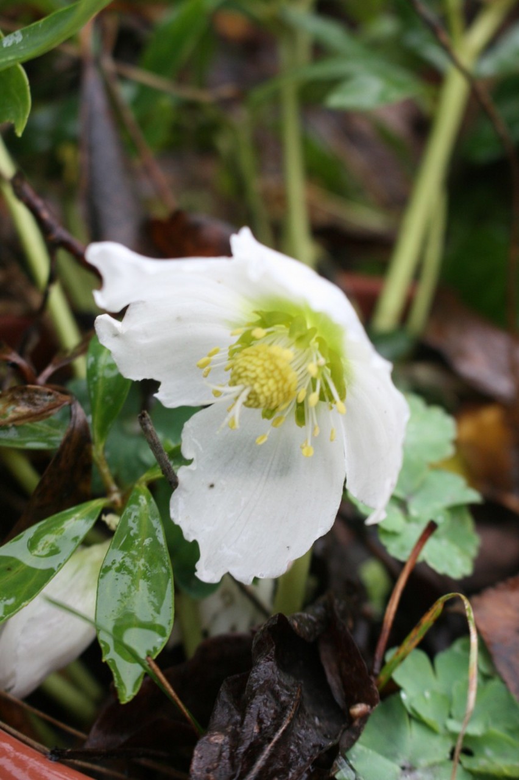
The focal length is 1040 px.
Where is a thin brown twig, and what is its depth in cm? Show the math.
Position in the image: (137, 135)
Endpoints: (102, 57), (172, 212)
Span in the image = √((172 - 102)² + (212 - 57)²) = 170 px
Actual span ≈ 4.8 cm
Distance from the camera = focal length × actual span / span in the image = 1040 × 4.8 / 170 = 29.4 cm
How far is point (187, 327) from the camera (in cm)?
19.3
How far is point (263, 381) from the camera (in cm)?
19.1
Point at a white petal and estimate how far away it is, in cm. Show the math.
Position in the image: (254, 494)
Endpoints: (185, 534), (343, 442)
Span in the image = √((343 - 185)² + (534 - 442)²) = 183 px
Actual span ≈ 3.3 cm
Distance from the camera = focal length × actual span / span in the image = 1040 × 3.3 / 183 = 18.8 cm
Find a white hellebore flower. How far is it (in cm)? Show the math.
Position in the image: (255, 396)
Endpoints: (114, 243), (327, 530)
Span in the image = √((327 - 114)² + (530 - 243)²) = 357 px
Actual span ≈ 6.6 cm
Distance from the camera = focal length × actual span / span in the image = 1040 × 6.6 / 357 = 19.2 cm
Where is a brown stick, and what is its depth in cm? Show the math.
Position in the image: (398, 595)
Endpoints: (373, 675), (429, 520)
Span in the image = √((429 - 373)² + (675 - 520)²) = 165 px
Actual span ≈ 3.2 cm
Distance from the camera = focal length × actual span / span in the image = 1040 × 3.2 / 165 = 20.2 cm
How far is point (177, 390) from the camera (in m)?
0.198
